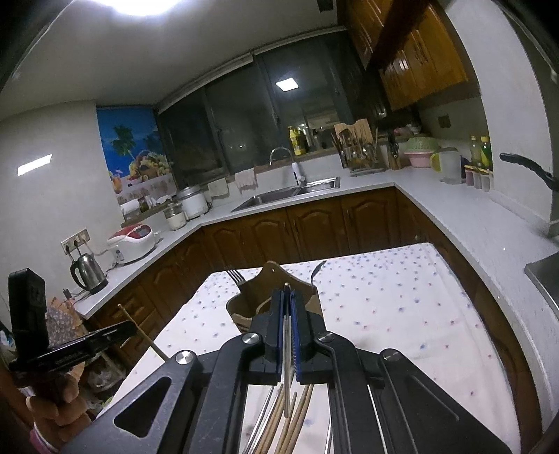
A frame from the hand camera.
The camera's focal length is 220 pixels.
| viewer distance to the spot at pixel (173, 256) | 51 in |
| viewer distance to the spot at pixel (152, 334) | 39 in |
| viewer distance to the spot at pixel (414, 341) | 12 in |
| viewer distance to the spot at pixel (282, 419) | 10 in |
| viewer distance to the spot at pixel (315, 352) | 3 in |
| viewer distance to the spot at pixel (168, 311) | 46 in |
